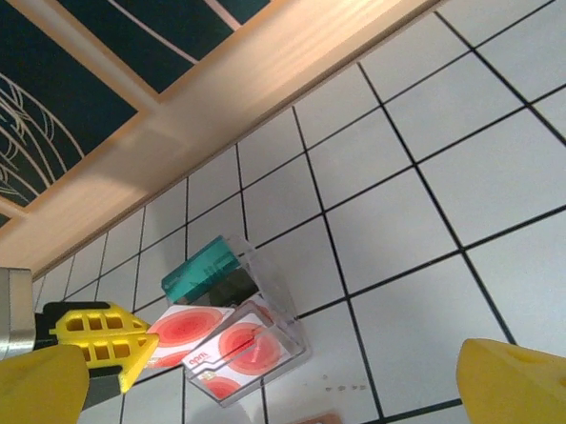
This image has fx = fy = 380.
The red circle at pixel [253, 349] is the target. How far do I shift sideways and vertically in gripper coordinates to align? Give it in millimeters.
Left 9mm, then down 171mm.

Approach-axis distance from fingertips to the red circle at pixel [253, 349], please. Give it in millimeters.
Approx. 177mm.

